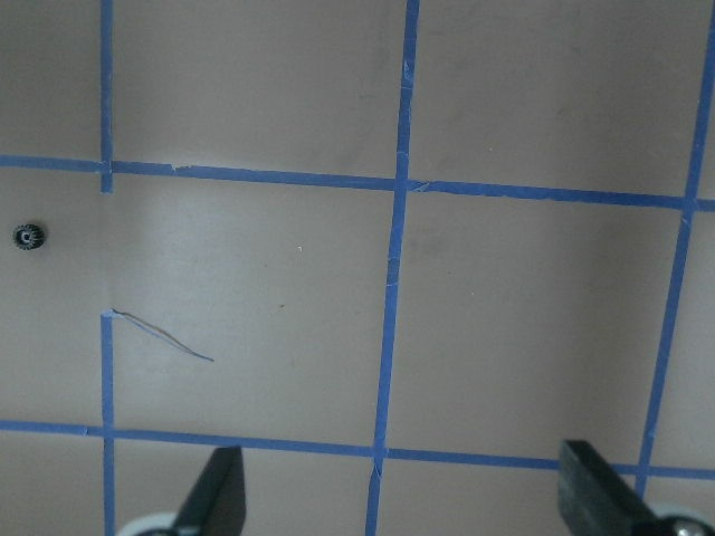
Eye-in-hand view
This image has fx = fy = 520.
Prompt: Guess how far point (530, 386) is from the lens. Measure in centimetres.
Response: 45.5

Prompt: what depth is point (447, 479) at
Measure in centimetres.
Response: 47.1

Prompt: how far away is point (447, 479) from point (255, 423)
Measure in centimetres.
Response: 18.1

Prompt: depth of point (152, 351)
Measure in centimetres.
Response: 45.8

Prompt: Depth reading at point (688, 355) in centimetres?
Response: 44.7

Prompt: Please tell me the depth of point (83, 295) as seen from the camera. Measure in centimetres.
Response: 45.2

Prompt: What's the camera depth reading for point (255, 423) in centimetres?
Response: 46.7

